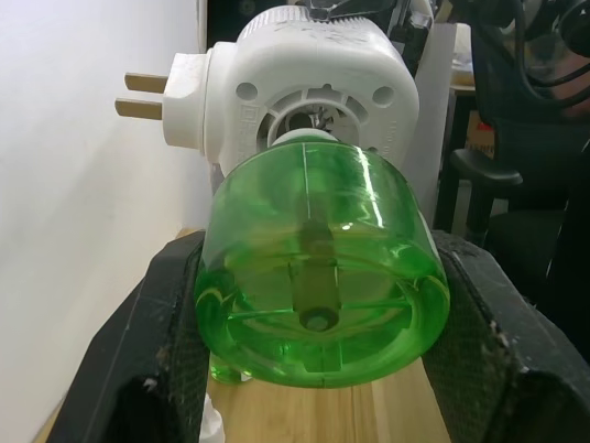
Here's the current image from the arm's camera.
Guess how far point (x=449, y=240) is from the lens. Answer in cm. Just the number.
8.3
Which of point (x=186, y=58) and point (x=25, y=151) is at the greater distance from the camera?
point (x=25, y=151)
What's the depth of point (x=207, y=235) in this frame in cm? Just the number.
7.7
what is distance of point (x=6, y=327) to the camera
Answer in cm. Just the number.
25.9
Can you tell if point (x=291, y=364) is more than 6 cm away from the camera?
Yes
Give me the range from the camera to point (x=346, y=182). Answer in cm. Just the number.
7.3
